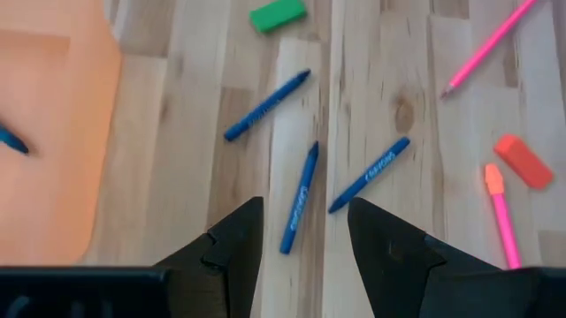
**Question:** Starting at the green eraser in the picture, which horizontal direction leads toward the blue crayon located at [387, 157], left or right?
**Answer:** right

**Question:** If this photo were flipped vertically, top to bottom, would the blue crayon be on the right or left side of the green eraser?
**Answer:** right

